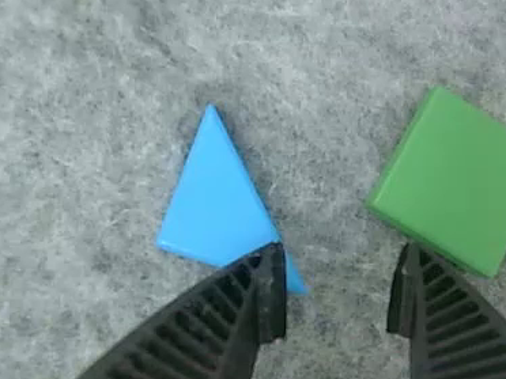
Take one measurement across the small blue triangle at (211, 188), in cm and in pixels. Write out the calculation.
True size ≈ 2.0 cm
Edge pixels: (166, 211), (247, 171)
Apparent size = √((247 - 166)² + (211 - 171)²) = 90 px
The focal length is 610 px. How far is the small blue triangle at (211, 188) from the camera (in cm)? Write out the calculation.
Depth = focal length · true size / apparent size = 610 · 2.0 / 90 = 13.6 cm
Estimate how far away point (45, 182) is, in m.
0.14
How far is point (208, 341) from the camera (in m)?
0.10
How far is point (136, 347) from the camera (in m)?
0.09
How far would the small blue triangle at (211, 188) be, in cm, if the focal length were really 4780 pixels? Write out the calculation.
Depth = focal length · true size / apparent size = 4780 · 2.0 / 90 = 106.2 cm
